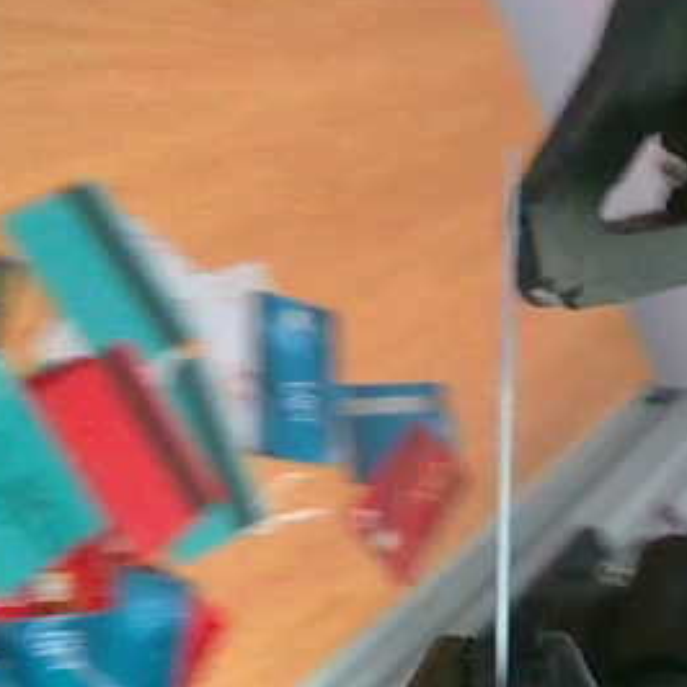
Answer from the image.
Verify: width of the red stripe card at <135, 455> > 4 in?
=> nope
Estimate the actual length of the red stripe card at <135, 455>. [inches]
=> 3.4 in
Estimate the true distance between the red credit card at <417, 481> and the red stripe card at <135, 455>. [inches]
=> 6.8 in
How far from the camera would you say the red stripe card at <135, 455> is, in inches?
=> 17.1 in
